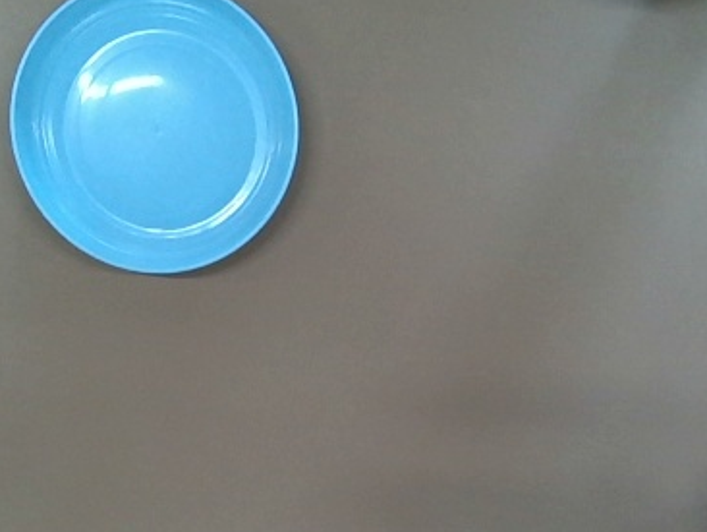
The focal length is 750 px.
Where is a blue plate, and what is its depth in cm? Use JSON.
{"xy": [155, 111], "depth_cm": 53.1}
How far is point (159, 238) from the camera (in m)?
0.546
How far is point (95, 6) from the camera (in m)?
0.510
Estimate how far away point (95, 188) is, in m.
0.540
